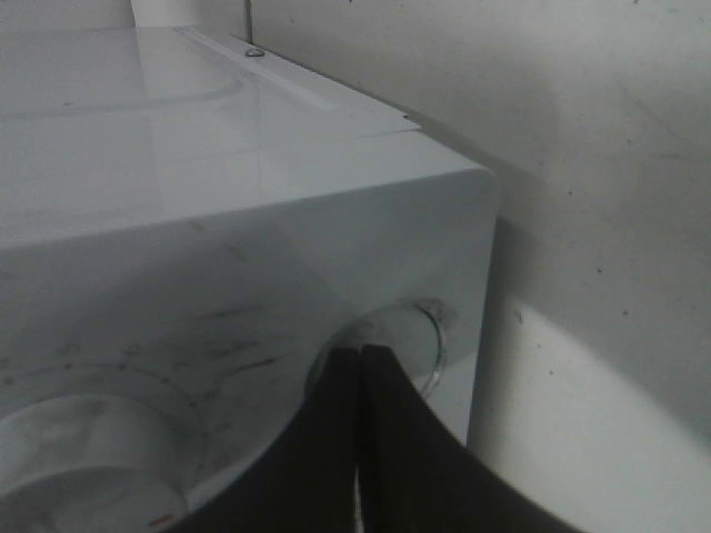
### how far the surface at column 679, row 378 from the surface at column 616, row 442
Use millimetres.
26 mm

### Need depth of the surface at column 389, row 449 from the camera. Use millimetres.
79 mm

### How long would a straight line from the surface at column 389, row 449 to the surface at column 253, row 322 be (millimetres)?
43 mm

